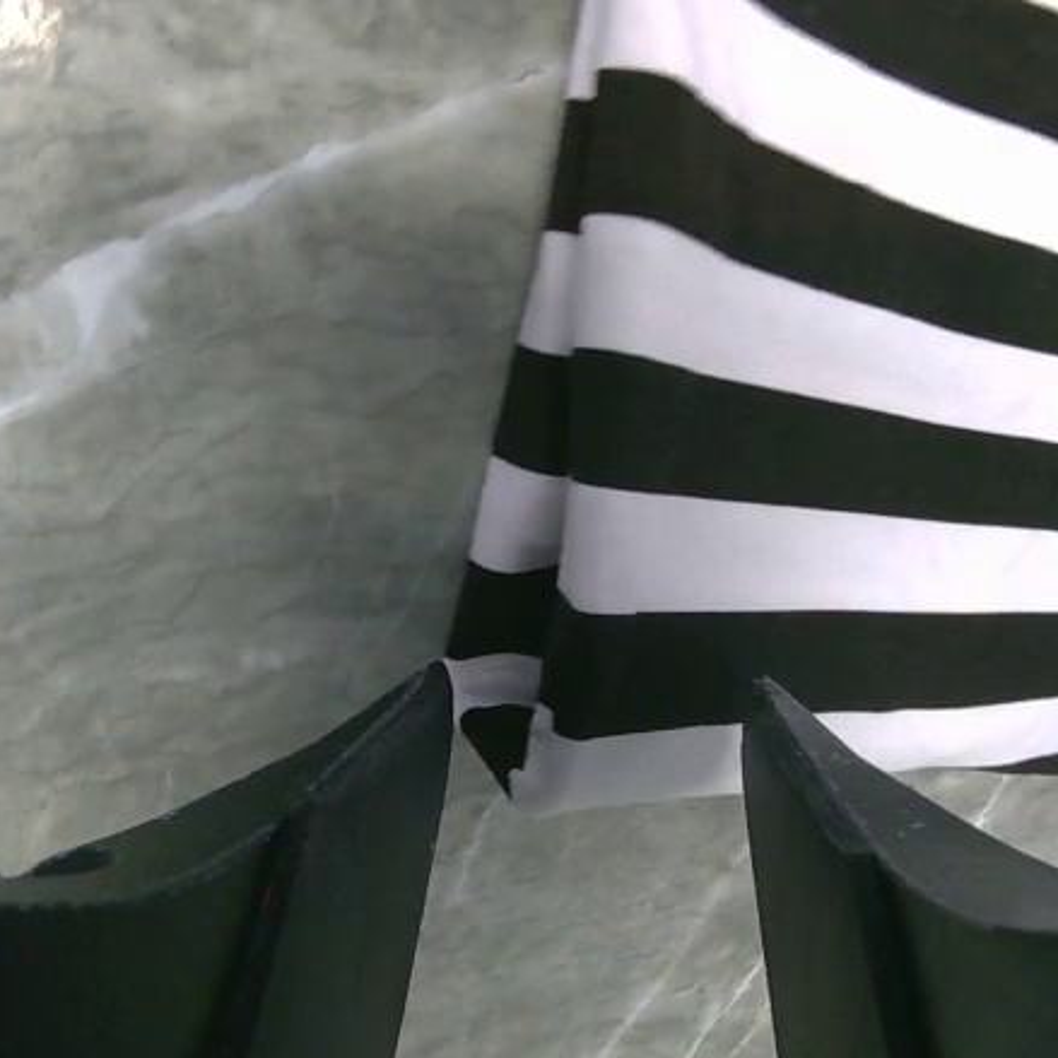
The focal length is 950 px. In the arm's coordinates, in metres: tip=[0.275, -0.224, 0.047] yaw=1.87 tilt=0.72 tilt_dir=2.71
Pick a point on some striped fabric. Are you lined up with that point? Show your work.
Striped fabric: pixel (929, 300)
Spot straight below the gripper: (520, 630)
Error right in the image ≈ 0.083 m
Error up in the image ≈ 0.057 m
Image right, in the arm's axes = (cos(yaw), sin(yaw)) = (cos(1.87), sin(1.87)) = (-0.295, 0.956)
Image up, in the arm's axes = (-sin(yaw), cos(yaw)) = (-0.956, -0.295)
Move = error right × image right + error up × image up = 0.083 × (-0.295, 0.956) + 0.057 × (-0.956, -0.295) = (-0.079, 0.063) m
New position = tip + move = (0.275, -0.224) + (-0.079, 0.063) = (0.196, -0.161) m
Length of the move = √((-0.079)² + 0.063²) = 0.101 m
Lined up (within 0.02 m)? 0.101 ≥ 0.02, so no
